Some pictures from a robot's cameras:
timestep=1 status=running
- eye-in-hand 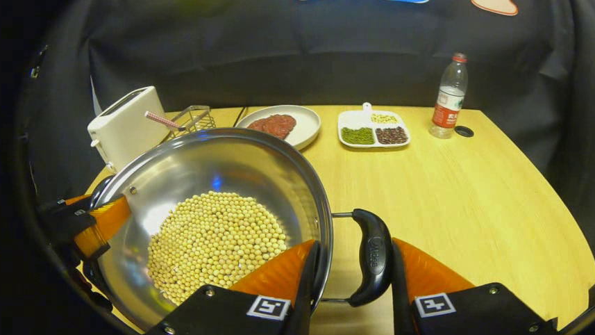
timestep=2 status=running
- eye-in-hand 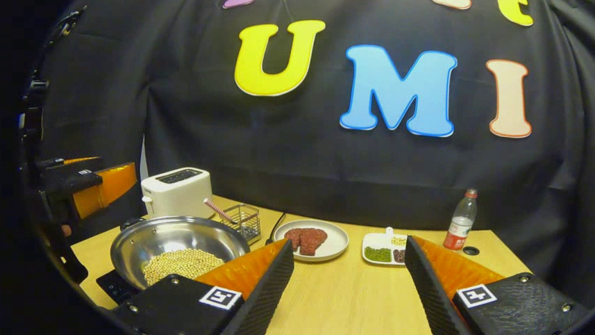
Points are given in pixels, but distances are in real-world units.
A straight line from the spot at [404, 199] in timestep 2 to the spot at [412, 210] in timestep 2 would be 5.1 cm long.
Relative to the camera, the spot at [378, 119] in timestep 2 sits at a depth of 60.0 cm.
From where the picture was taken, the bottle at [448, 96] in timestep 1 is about 36.2 cm away.
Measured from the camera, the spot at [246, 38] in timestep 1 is 49.6 cm away.
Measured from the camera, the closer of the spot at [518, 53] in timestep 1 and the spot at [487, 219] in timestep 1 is the spot at [487, 219] in timestep 1.
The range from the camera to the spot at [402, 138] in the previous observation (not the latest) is 43.0 cm.
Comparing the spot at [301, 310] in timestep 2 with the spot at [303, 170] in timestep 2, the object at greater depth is the spot at [303, 170] in timestep 2.
